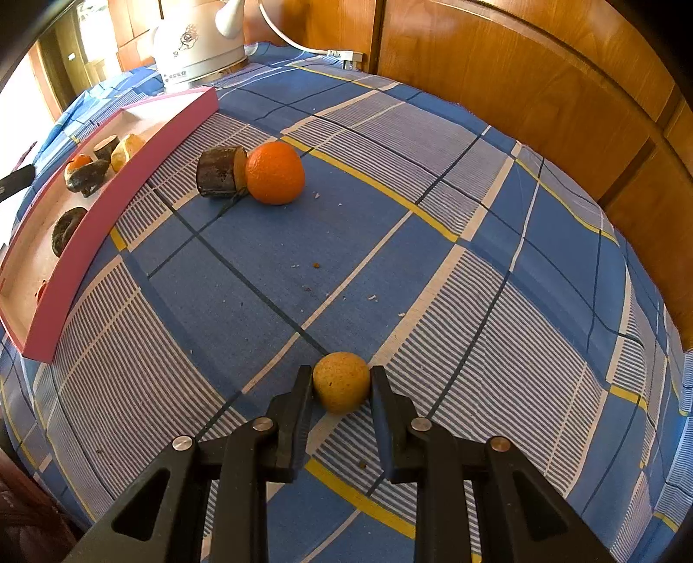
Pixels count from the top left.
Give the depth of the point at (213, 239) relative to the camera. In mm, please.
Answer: 151
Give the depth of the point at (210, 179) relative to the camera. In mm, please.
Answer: 141
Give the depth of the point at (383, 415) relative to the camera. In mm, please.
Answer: 85
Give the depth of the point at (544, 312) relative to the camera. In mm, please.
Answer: 145
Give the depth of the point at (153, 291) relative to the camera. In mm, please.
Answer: 134
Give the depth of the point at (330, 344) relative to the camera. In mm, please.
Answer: 131
